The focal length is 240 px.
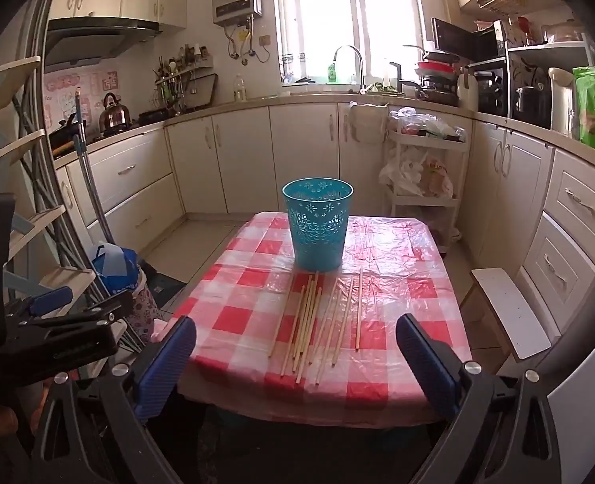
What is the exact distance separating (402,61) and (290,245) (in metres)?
1.834

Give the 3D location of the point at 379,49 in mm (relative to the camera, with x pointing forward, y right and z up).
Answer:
(1362, 629, 1490)

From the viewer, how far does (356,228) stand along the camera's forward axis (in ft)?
1.883

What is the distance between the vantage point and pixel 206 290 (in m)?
0.355

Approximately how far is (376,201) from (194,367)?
1.270 m

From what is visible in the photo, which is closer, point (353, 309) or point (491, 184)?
point (353, 309)

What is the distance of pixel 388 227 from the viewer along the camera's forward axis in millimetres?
585

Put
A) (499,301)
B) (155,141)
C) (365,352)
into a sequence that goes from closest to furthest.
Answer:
(365,352), (499,301), (155,141)

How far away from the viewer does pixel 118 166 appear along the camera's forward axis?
103.1cm

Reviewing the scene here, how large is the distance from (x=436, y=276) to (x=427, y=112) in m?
1.108

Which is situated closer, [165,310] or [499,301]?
[499,301]

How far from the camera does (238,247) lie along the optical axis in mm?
475

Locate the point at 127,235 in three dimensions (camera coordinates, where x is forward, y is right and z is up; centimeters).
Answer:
(117.4, -99.3, 4.6)

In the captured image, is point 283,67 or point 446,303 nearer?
point 446,303

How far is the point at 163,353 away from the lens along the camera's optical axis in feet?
0.262

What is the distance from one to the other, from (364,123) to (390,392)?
43.43 inches

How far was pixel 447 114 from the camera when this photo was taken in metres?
1.024

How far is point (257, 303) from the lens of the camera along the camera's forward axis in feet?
1.123

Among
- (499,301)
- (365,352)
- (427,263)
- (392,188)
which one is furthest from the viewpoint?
(392,188)

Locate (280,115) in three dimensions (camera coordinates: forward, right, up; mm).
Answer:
(1206, -93, 692)

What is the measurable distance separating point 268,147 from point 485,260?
4.147ft

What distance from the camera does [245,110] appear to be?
4.000 ft

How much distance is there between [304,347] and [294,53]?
201.2cm
